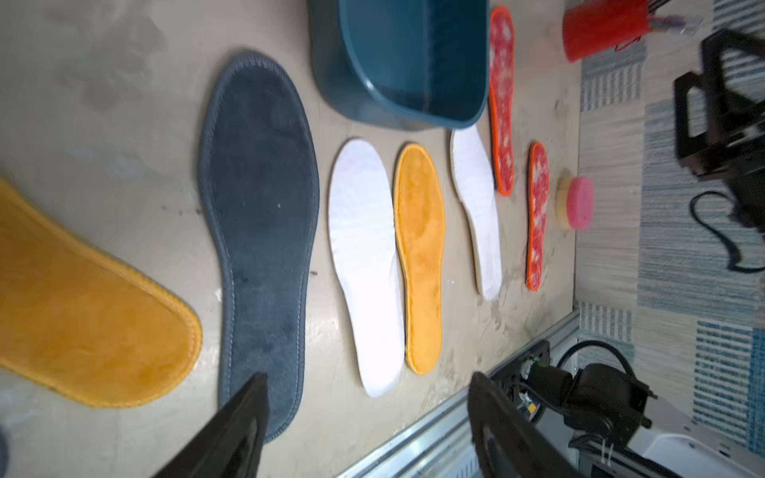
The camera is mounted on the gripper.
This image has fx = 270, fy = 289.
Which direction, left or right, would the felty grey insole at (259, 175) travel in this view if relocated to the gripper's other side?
Right
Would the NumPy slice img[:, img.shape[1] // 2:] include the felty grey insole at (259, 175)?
No
